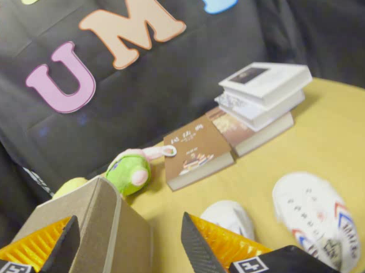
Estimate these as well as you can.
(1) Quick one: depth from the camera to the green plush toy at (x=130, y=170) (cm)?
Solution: About 50.3 centimetres.
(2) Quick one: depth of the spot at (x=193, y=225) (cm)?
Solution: About 12.4 centimetres.
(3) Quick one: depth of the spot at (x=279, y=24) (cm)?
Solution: About 74.8 centimetres.
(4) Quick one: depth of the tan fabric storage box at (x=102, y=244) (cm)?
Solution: About 21.0 centimetres.
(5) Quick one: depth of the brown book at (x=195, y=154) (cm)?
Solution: About 52.7 centimetres.
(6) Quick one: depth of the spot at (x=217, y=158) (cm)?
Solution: About 46.8 centimetres.
